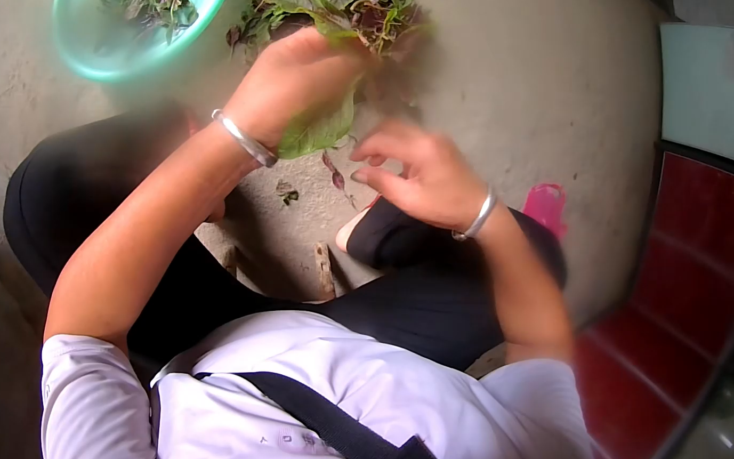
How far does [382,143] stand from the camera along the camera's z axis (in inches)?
10.13

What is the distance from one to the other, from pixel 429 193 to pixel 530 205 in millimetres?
713

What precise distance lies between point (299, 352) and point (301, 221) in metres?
0.458

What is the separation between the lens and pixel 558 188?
89.1cm

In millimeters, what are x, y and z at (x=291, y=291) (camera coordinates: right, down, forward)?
(-173, 141, 728)

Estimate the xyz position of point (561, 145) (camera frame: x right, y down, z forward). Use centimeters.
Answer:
(59.6, -25.2, 85.2)

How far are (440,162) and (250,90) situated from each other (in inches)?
5.80

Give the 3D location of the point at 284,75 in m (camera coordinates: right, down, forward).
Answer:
(-0.052, -0.097, 0.187)

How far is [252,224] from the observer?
25.57 inches

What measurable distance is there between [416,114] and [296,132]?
1.681 feet

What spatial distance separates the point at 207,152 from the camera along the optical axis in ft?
0.603

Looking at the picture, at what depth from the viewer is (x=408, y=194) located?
25.8 cm

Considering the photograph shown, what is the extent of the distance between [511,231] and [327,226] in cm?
48.0

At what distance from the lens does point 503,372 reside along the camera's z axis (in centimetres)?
29.6

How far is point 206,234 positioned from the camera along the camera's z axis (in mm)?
623

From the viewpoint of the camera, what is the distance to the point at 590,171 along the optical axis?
0.931 m

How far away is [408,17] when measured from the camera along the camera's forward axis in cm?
51.6

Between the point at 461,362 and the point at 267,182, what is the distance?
0.477 meters
